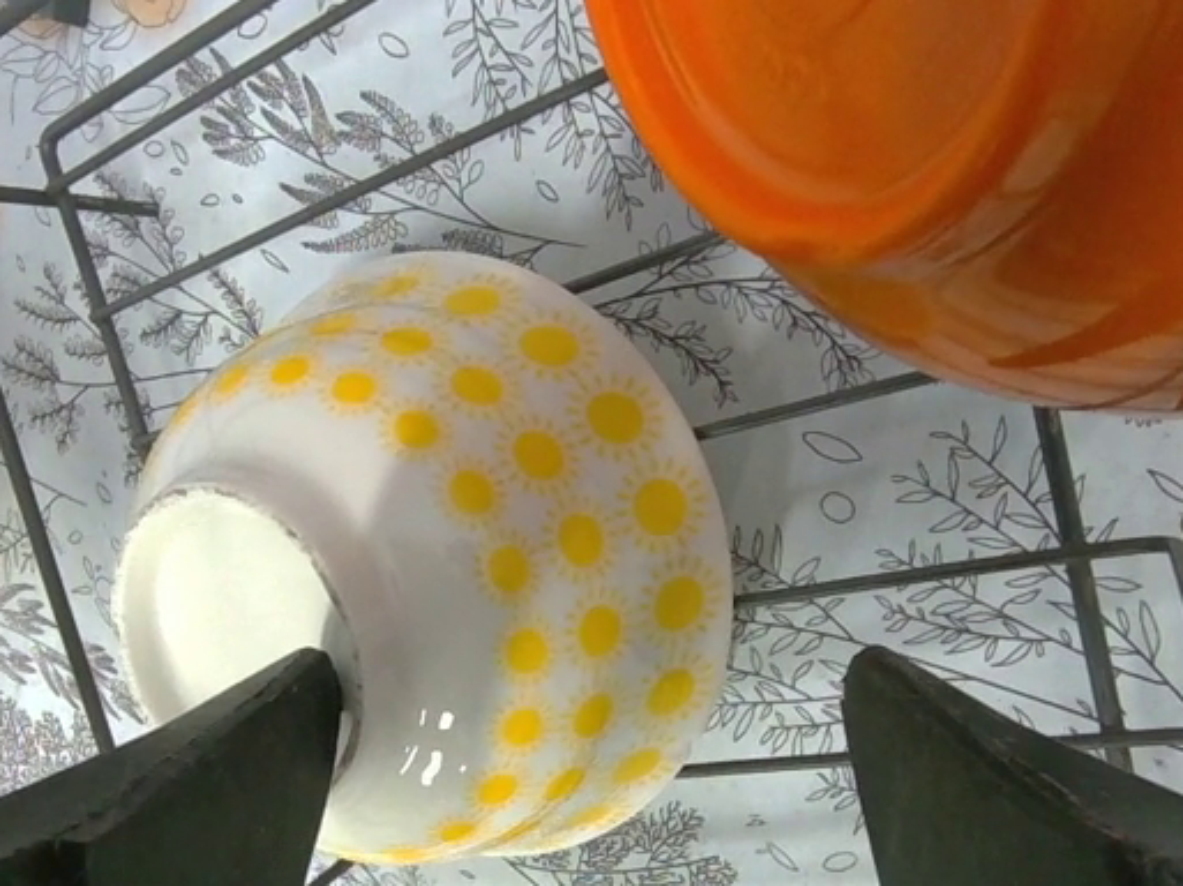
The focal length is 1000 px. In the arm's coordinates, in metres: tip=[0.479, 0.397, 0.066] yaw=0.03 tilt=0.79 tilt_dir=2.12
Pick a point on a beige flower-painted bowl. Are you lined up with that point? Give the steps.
Beige flower-painted bowl: pixel (432, 511)
Where the gripper would land, going straight down: (589, 669)
Offset right in the image ~ -0.013 m
Offset up in the image ~ 0.026 m
Image right, in the arm's axes = (cos(yaw), sin(yaw)) = (cos(0.03), sin(0.03)) = (1.000, 0.030)
Image up, in the arm's axes = (-sin(yaw), cos(yaw)) = (-0.030, 1.000)
Move = offset right * image right + offset up * image up = -0.013 * (1.000, 0.030) + 0.026 * (-0.030, 1.000) = (-0.014, 0.026) m
New position = tip + move = (0.479, 0.397) + (-0.014, 0.026) = (0.465, 0.423) m
Distance to move = sqrt((-0.014)**2 + 0.026**2) = 0.030 m
Lined up (within 0.02 m)? 0.030 >= 0.02, so no
